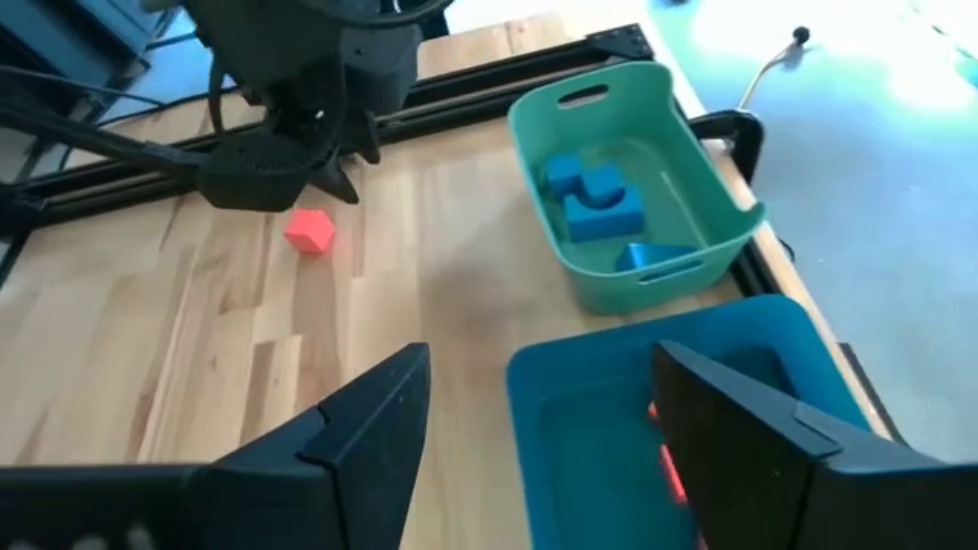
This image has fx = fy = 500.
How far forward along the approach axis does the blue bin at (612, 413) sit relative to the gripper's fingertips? around 20 cm
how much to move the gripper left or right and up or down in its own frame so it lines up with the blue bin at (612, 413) right: 7 cm, then down: 16 cm
